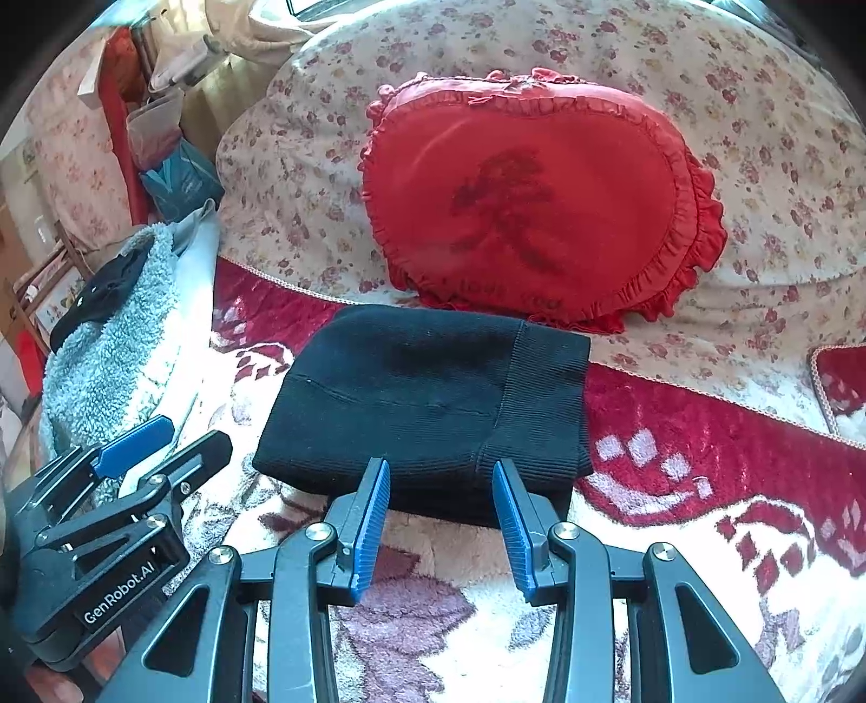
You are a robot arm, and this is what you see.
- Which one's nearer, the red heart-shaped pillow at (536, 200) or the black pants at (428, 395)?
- the black pants
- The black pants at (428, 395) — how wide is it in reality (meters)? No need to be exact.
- 0.14 meters
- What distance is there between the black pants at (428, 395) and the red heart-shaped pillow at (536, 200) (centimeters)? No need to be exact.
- 21 centimeters
